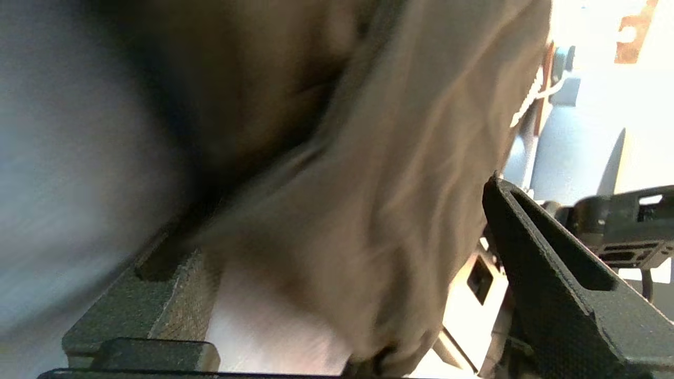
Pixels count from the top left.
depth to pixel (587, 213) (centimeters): 38.7
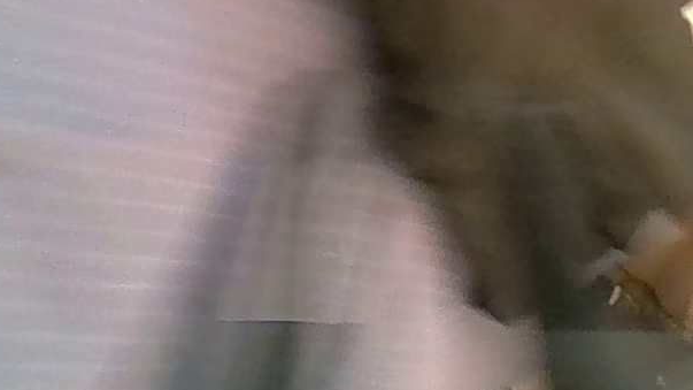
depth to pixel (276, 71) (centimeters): 21.9
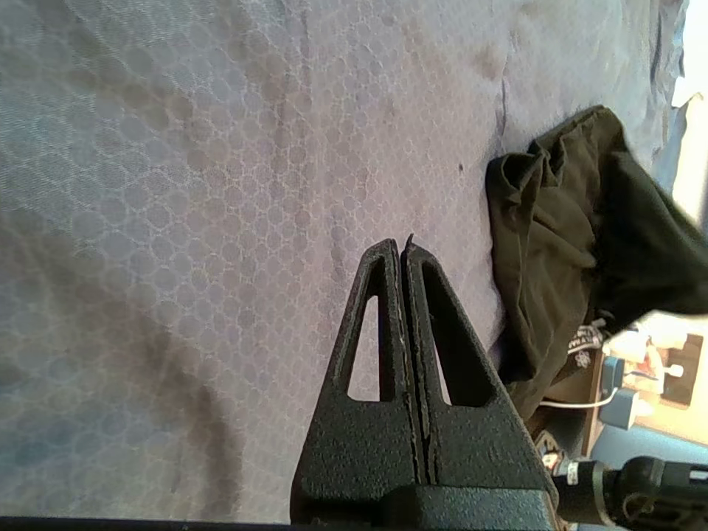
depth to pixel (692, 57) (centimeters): 91.2
